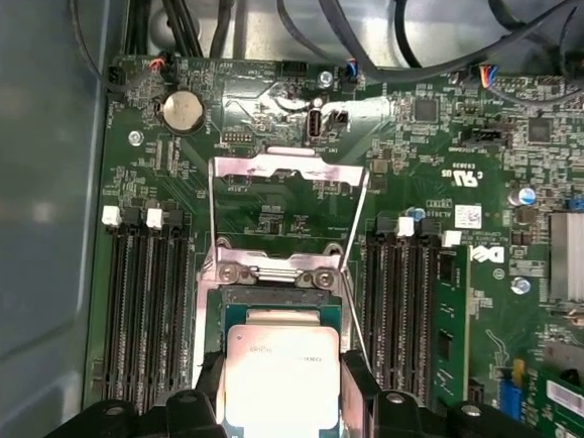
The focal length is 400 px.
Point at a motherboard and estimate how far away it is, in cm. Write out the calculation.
Pixel: (400, 213)
Opposite edges: (97, 229), (574, 256)
Apparent span = sqrt((574 - 97)^2 + (256 - 229)^2) = 478 px
Actual span ≈ 23.0 cm
Depth = focal length * actual span / apparent span = 400 * 23.0 / 478 = 19.2 cm
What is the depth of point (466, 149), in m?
0.201
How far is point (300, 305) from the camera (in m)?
0.157
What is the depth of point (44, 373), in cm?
16.2
